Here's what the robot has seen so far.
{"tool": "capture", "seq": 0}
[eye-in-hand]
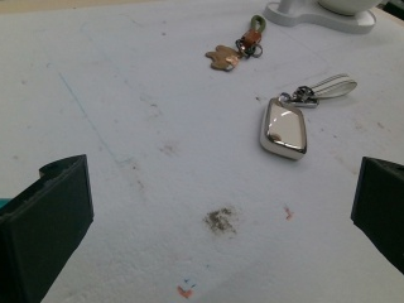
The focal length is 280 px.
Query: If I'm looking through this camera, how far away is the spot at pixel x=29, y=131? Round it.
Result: 21 cm.
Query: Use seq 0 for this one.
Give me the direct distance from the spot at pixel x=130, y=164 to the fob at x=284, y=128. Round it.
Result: 14 cm.
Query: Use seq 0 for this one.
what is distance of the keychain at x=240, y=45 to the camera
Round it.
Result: 36 cm.
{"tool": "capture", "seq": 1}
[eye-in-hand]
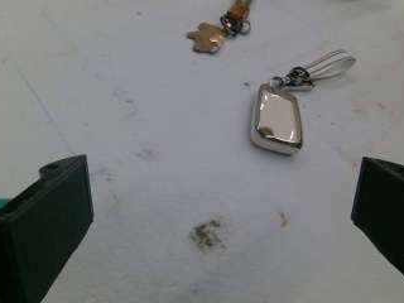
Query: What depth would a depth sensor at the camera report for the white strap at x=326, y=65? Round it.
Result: 29 cm.
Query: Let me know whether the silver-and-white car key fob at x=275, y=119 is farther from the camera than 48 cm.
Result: No.
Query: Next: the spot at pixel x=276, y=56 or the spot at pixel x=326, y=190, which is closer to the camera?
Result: The spot at pixel x=326, y=190.
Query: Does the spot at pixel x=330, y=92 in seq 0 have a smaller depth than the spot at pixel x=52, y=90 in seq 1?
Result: No.
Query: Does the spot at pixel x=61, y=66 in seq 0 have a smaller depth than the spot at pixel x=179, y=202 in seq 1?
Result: No.
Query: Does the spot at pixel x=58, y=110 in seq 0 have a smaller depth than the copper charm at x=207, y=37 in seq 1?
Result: Yes.
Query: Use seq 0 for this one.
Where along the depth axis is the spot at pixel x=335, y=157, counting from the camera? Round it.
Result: 27 cm.
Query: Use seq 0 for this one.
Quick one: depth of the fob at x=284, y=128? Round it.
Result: 25 cm.
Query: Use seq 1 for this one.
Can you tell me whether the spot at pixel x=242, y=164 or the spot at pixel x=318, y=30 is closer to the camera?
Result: The spot at pixel x=242, y=164.
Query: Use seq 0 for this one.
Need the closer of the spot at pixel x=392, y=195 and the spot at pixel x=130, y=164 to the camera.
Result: The spot at pixel x=392, y=195.
